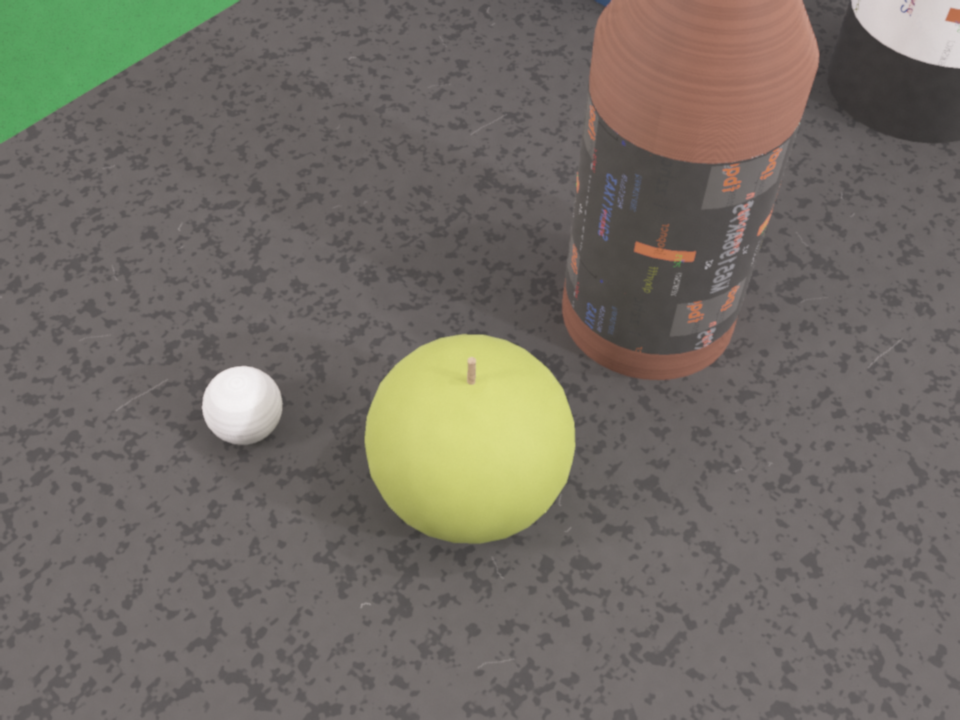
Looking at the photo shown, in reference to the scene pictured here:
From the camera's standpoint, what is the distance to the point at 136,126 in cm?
47.8

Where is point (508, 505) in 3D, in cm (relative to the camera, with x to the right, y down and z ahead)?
(0.8, 4.2, 32.4)

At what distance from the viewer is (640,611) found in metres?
0.347

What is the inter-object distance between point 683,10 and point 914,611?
0.197 metres

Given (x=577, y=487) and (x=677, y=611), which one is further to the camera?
(x=577, y=487)

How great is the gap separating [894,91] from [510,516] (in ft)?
0.881

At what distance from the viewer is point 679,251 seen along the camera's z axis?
0.347m

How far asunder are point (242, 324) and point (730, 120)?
0.647 feet

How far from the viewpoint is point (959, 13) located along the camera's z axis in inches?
16.96

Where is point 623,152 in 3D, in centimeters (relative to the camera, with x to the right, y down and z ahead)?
(4.2, -6.1, 32.7)

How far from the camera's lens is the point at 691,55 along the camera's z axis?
0.299m

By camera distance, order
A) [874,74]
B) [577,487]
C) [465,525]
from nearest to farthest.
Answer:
1. [465,525]
2. [577,487]
3. [874,74]

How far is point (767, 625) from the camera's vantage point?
0.345 metres

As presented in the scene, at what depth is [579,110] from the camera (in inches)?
19.28

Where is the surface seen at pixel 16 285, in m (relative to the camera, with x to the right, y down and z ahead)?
(-0.176, -0.028, 0.422)

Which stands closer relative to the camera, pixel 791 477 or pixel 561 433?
pixel 561 433

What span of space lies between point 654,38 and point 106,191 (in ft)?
0.823

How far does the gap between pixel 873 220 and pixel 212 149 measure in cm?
27.5

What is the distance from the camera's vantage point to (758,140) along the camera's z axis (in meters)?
0.315

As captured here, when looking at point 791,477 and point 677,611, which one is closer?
point 677,611

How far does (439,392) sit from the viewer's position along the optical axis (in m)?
0.323

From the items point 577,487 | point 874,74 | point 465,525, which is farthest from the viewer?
point 874,74

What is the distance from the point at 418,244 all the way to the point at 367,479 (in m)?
0.109
